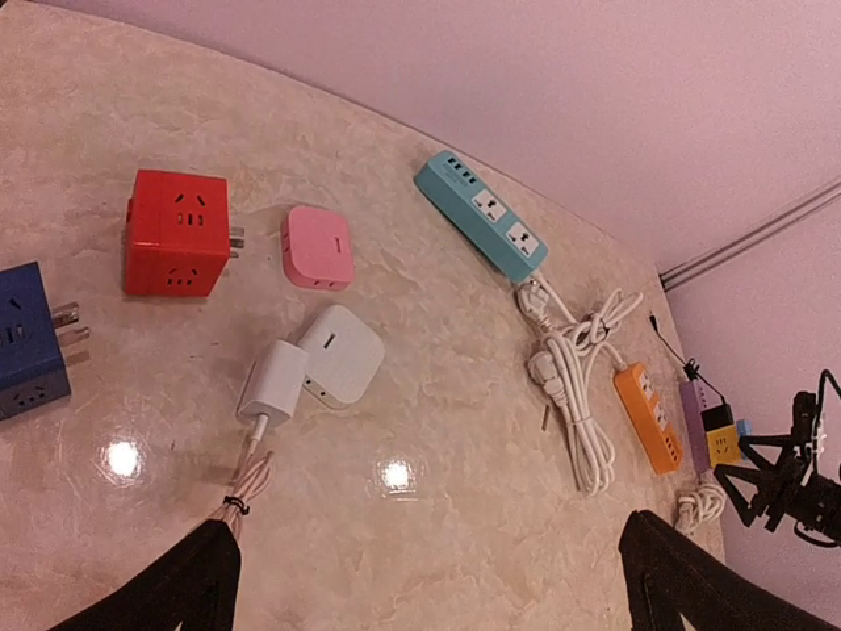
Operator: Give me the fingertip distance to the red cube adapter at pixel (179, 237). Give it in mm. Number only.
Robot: 216
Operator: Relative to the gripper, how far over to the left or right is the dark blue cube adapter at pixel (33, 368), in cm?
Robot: left: 18.0
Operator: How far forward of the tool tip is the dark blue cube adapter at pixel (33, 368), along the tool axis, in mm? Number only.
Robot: 72
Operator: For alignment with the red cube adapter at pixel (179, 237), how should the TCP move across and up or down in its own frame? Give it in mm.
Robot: left: 136 and up: 24
